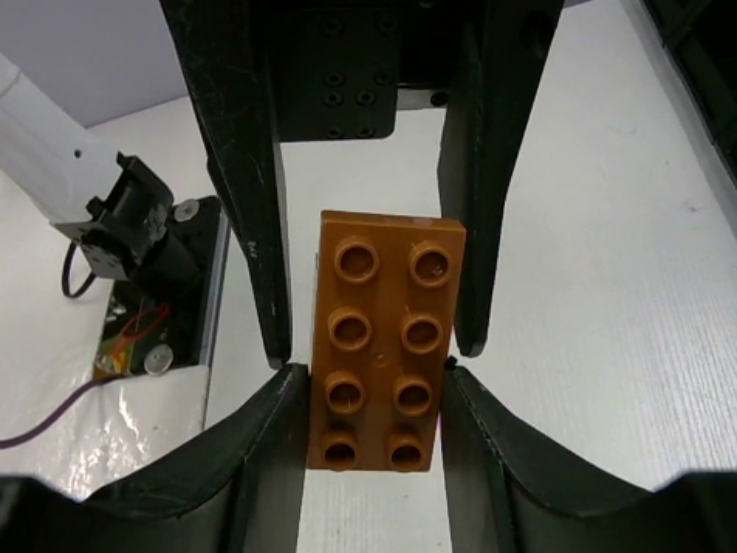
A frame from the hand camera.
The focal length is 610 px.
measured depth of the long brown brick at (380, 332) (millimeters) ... 137
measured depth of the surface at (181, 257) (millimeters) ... 566
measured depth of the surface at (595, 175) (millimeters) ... 515
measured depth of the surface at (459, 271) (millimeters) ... 134
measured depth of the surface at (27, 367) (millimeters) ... 615
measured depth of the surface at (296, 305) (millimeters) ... 544
